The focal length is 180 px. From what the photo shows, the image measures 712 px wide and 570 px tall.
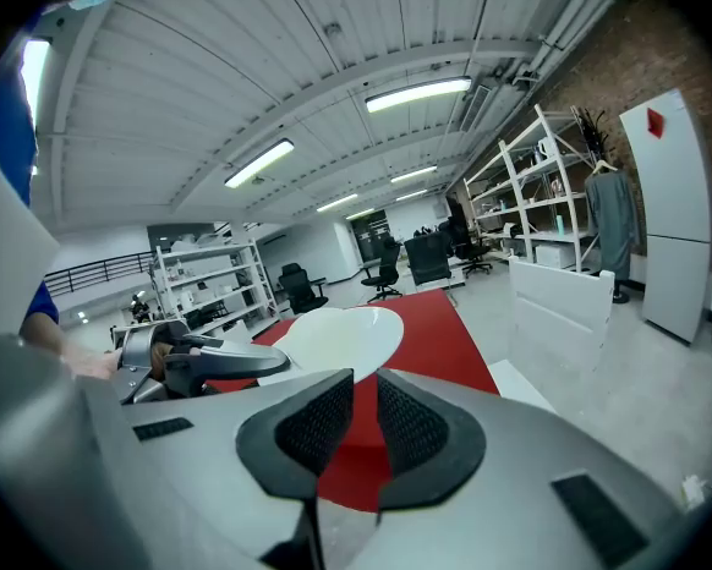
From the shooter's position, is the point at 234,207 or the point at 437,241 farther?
the point at 234,207

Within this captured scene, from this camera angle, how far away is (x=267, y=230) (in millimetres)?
5513

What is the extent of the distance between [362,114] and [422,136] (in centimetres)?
148.6

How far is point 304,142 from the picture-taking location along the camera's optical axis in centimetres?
249.9

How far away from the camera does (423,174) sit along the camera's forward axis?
15.232 ft

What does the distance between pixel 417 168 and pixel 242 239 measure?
5.152 meters

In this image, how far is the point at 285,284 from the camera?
10.014 feet

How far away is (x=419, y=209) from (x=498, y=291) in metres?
3.607

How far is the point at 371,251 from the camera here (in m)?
5.496

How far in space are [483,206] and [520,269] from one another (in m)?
4.018

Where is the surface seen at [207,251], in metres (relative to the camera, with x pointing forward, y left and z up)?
(2.705, 2.597, 0.571)

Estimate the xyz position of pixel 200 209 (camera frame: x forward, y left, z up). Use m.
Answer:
(3.118, 3.360, 1.588)

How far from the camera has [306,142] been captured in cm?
251.3

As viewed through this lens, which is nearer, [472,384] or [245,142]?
[472,384]

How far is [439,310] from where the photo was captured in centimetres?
53.4

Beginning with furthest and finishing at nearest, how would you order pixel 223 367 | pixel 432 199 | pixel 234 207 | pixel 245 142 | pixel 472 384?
pixel 432 199 → pixel 234 207 → pixel 245 142 → pixel 472 384 → pixel 223 367

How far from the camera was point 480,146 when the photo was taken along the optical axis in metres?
3.259

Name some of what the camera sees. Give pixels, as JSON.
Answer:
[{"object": "plate", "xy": [333, 335]}]
